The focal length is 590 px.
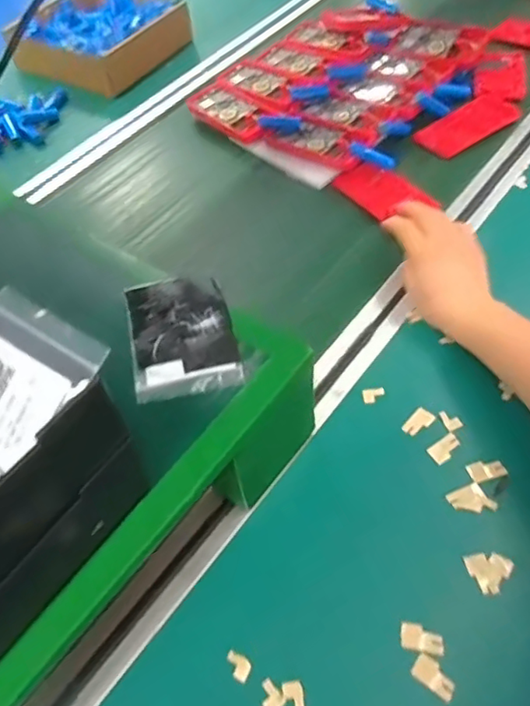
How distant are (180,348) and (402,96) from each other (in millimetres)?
507

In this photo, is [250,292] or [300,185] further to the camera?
[300,185]

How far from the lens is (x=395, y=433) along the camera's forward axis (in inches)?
19.24

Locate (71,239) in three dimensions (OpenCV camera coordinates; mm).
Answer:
(-178, -104, 550)

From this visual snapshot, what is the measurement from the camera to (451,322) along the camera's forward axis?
1.667ft

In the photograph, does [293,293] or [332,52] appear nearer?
[293,293]

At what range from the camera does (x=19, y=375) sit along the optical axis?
0.890 feet

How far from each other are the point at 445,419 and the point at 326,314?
0.17 metres

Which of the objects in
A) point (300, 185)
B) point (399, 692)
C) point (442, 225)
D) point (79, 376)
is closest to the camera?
point (79, 376)

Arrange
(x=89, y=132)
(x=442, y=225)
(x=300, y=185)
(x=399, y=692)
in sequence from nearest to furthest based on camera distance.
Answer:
(x=399, y=692) < (x=442, y=225) < (x=300, y=185) < (x=89, y=132)

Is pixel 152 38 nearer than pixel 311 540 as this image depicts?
No

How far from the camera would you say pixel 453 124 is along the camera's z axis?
71.9 centimetres

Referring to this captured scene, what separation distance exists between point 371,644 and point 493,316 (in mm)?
279

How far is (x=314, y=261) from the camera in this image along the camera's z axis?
2.058 feet

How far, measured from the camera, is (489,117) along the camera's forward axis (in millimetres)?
709

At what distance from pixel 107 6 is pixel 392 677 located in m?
0.98

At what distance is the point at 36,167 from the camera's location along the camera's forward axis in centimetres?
76.2

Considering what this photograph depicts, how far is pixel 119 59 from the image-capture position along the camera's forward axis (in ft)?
2.66

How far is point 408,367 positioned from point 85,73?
61.2cm

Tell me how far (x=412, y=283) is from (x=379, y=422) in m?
0.14

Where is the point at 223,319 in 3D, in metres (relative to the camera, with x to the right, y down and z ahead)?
(-0.029, -0.023, 0.424)

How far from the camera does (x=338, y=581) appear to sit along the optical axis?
45.6 cm

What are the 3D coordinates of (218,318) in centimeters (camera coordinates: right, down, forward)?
(-3.3, -2.4, 42.4)
